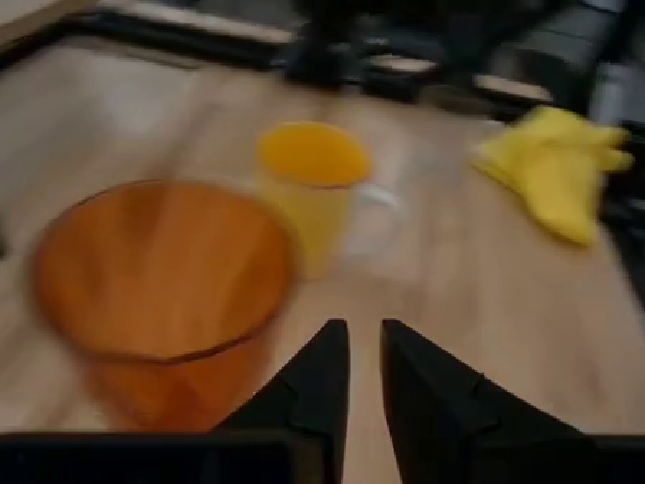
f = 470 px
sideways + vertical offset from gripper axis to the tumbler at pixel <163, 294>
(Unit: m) Left by 0.085 m and down by 0.031 m
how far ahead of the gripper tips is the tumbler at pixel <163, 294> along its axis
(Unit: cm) ~10.0 cm
